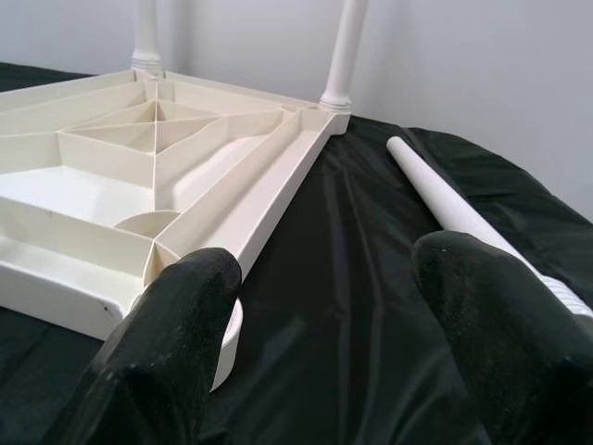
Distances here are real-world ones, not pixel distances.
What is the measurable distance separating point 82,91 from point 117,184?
200mm

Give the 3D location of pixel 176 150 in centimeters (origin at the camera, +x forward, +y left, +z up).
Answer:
(34.8, 11.2, 6.2)

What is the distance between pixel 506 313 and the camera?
6.5 cm

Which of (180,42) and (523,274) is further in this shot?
(180,42)

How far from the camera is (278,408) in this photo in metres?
0.18

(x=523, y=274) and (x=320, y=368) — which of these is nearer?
(x=523, y=274)

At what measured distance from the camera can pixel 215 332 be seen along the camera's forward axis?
8.4 centimetres

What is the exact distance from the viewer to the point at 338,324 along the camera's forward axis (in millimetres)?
233

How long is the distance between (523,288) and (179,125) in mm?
390

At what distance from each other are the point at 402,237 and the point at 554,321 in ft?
0.92

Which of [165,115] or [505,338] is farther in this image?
[165,115]

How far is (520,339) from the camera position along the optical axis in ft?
0.20

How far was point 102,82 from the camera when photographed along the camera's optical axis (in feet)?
1.58

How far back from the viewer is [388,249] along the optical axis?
0.32m

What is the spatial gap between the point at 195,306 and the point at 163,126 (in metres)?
0.36

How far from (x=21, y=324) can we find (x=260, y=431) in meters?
0.13

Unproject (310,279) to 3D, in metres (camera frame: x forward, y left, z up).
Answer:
(0.268, -0.010, -0.044)

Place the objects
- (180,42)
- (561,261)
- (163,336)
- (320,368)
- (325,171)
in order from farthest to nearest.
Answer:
(180,42) > (325,171) > (561,261) > (320,368) > (163,336)

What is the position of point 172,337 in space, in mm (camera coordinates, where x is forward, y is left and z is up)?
(61, 20, -20)

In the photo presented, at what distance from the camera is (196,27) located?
24.71 inches

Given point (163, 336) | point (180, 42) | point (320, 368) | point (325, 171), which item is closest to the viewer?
point (163, 336)

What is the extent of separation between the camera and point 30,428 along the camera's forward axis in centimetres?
15.2

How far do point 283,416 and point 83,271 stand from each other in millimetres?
139
